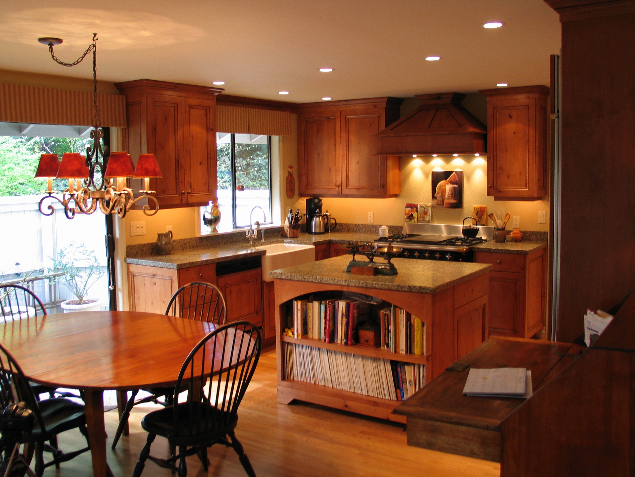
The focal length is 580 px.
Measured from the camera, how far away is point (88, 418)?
8.38 ft

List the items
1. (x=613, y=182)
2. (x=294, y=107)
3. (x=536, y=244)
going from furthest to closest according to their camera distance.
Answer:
(x=294, y=107) > (x=536, y=244) > (x=613, y=182)

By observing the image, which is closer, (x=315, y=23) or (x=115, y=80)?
(x=315, y=23)

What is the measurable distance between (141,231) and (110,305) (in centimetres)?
67

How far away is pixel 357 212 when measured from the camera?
6691 mm

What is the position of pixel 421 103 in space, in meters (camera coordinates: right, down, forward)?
(1.07, -1.38, 5.98)

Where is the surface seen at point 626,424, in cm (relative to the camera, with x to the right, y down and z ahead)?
(84, 50, 157)

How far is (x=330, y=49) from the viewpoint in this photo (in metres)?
3.54

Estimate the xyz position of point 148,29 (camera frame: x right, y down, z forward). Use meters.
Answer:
(-0.86, -1.07, 2.97)

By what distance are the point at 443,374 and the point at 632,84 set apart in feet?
4.87

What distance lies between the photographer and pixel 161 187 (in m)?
4.72

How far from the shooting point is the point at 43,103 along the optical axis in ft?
13.7

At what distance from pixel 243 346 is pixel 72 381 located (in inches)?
31.9

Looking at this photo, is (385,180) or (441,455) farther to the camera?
(385,180)

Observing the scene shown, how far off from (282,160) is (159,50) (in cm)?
303

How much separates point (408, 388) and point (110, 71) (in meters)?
3.00

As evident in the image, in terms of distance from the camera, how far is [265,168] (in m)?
6.37

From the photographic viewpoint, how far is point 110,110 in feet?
15.0

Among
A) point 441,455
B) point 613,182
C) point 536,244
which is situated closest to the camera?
point 613,182

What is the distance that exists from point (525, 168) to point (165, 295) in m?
3.40

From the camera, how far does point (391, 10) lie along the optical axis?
2.68 metres

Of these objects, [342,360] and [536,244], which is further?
[536,244]

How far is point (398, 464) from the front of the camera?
124 inches
